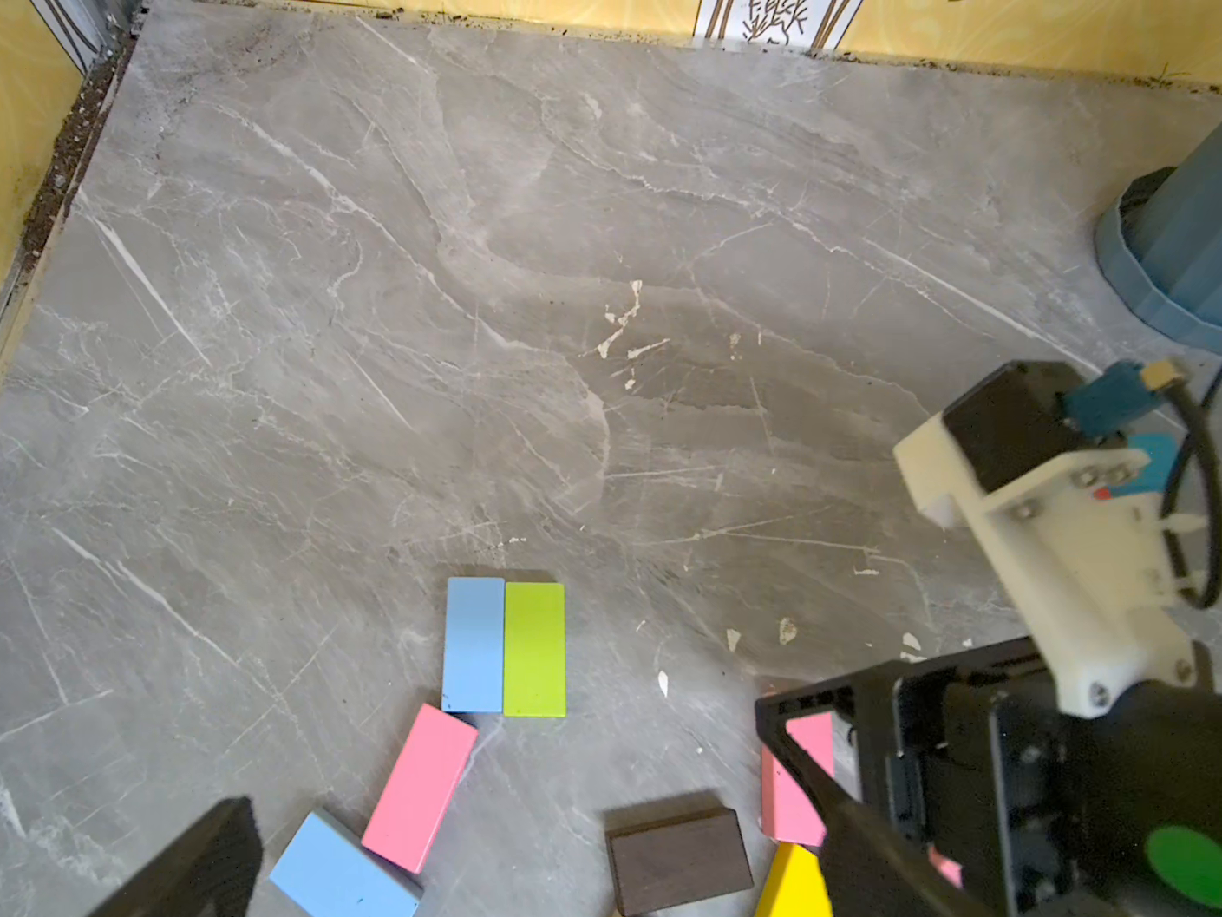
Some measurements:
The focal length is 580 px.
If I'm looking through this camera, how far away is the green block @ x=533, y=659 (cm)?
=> About 28.2 centimeters from the camera.
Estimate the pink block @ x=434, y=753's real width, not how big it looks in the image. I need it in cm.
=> Maybe 2.8 centimeters.
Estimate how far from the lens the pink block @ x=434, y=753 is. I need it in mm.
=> Depth: 266 millimeters.
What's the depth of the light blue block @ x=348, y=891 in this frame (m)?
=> Its depth is about 0.247 meters.
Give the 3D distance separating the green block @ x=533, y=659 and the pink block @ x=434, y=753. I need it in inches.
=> That's roughly 2.4 inches.
